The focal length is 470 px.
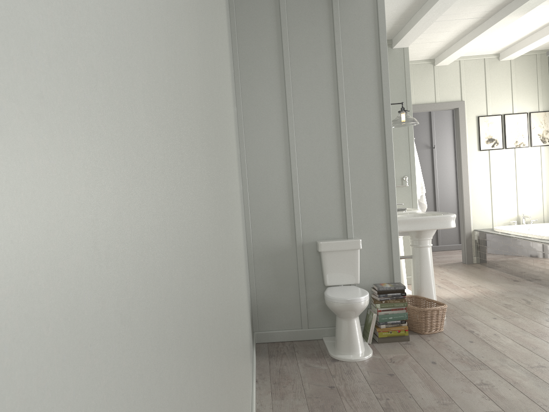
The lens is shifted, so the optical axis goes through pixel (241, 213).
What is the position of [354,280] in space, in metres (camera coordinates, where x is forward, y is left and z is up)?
(3.61, -0.86, -0.51)

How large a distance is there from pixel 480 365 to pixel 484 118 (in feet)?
14.3

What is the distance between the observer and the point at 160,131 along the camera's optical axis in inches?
22.1

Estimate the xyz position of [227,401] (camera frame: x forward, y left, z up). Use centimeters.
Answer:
(114, 4, -45)

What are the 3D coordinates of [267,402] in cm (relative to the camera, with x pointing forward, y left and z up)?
(271, -15, -108)

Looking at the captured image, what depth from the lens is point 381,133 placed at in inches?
144

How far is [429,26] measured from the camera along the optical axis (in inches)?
195

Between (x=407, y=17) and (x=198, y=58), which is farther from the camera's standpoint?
(x=407, y=17)

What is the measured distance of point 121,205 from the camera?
0.38 meters

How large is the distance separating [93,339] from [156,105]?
0.33 meters

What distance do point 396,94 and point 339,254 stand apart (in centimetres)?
262

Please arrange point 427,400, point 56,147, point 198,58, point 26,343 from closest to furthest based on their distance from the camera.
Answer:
1. point 26,343
2. point 56,147
3. point 198,58
4. point 427,400

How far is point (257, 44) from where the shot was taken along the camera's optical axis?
3652mm

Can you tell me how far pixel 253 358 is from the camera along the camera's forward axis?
317 centimetres

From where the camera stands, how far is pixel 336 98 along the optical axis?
365 cm

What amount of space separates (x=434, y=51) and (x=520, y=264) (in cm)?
278

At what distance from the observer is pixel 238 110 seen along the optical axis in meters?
3.67

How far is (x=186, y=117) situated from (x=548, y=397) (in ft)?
8.80

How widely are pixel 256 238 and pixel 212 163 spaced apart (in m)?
2.54

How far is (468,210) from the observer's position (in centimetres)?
639

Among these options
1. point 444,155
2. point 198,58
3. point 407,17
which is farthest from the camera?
point 444,155

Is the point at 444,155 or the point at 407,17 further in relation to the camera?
the point at 444,155
